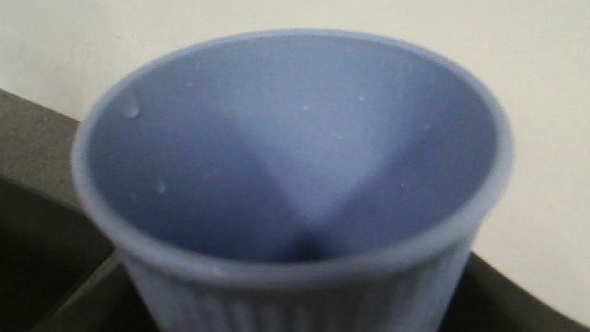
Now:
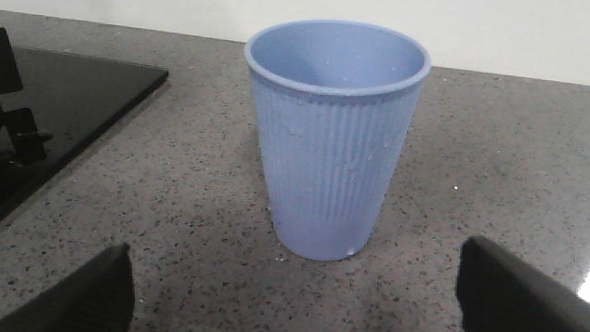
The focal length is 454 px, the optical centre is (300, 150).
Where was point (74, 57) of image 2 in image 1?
[26, 187]
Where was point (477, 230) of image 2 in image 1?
out of view
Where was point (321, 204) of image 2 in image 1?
out of view
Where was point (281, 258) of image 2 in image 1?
out of view
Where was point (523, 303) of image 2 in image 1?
on the gripper
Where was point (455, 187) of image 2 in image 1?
out of view
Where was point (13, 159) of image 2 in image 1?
out of view
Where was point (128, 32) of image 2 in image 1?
hidden
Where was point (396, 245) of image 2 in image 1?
out of view
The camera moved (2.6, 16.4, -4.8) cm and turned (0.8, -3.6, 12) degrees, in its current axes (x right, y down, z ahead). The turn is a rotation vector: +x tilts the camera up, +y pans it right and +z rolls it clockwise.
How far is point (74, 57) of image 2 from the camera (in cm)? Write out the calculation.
In image 1: (26, 187)
Lens distortion: small
Corrected for the turn = (26, 187) rotated by (-0.8, 3.6, -12) degrees = (77, 243)
Disparity in y = 243 - 57 = 186 px
Pixels from centre = 243 - 150 = 93 px
Depth = (focal length * move down - pixels from centre * move ahead) / disparity = (454 * 16.4 - 93 * (-4.8)) / 186 = (7445.6 - (-446.4)) / 186 = 7892 / 186 = 42.4 cm
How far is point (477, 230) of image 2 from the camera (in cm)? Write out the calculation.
In image 1: out of view, so can't triangulate
Depth by eye ~ 26.4 cm
